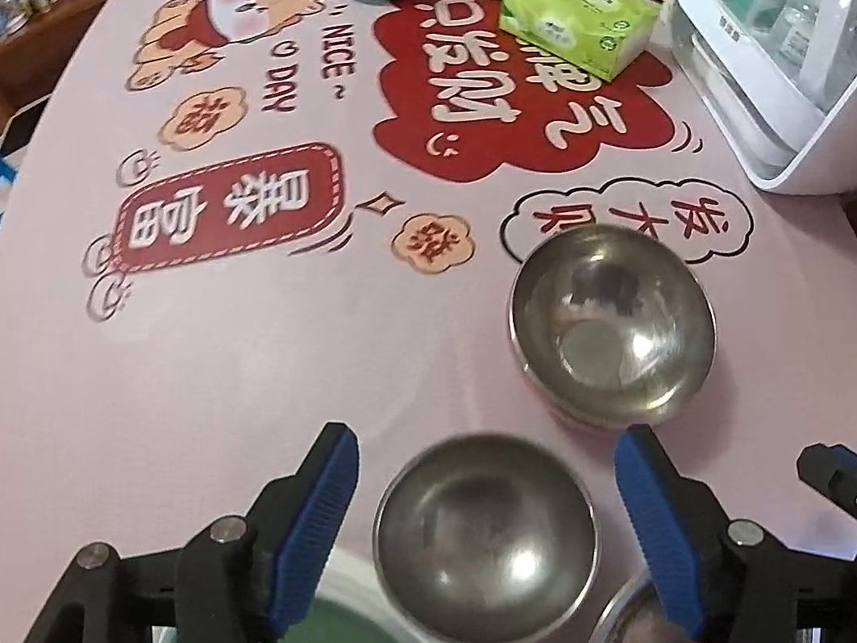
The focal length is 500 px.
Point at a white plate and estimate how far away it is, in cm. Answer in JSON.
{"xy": [347, 582], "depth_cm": 23.5}
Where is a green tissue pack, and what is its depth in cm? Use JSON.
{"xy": [594, 25], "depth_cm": 39.4}
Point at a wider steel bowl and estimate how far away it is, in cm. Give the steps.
Pixel: (612, 323)
Edges: (535, 250), (686, 401)
Size in the image = sqrt((686 - 535)^2 + (401 - 250)^2) = 214 px
Actual size: about 11.8 cm
Depth = focal length * actual size / size in the image = 500 * 11.8 / 214 = 27.6 cm
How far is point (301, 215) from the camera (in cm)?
34.9
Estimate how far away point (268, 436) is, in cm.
28.3
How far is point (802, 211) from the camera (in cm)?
39.3
